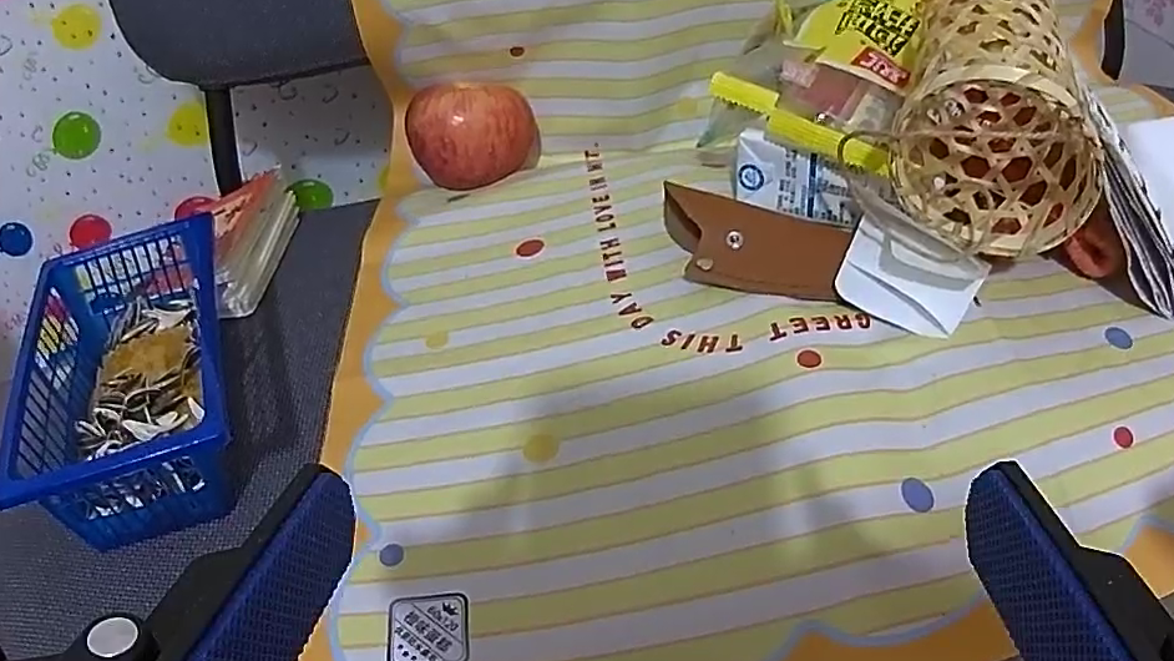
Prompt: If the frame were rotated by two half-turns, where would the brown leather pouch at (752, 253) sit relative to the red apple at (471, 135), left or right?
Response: Right.

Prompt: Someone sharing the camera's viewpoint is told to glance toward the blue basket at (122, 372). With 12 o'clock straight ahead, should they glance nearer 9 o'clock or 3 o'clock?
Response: 9 o'clock.

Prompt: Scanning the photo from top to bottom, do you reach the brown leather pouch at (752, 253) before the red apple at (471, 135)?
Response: No.

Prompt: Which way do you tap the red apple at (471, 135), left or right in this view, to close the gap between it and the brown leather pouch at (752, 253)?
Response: Right.

